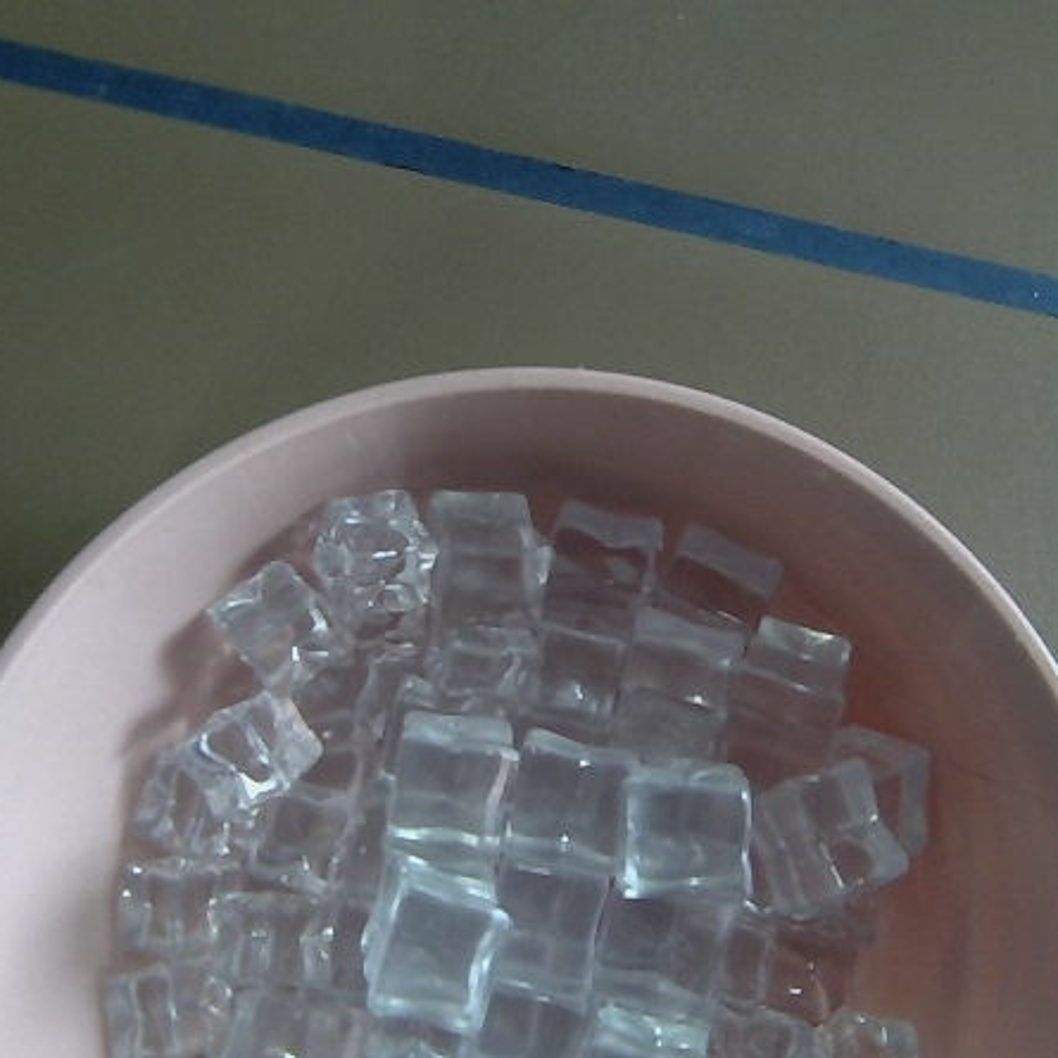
Any idea how wide the ice @ <681, 814> is, in cm? Format: JSON
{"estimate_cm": 2.5}

Could you estimate how far the ice @ <681, 814> is from the camera, in cm? Format: JSON
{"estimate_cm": 21.9}

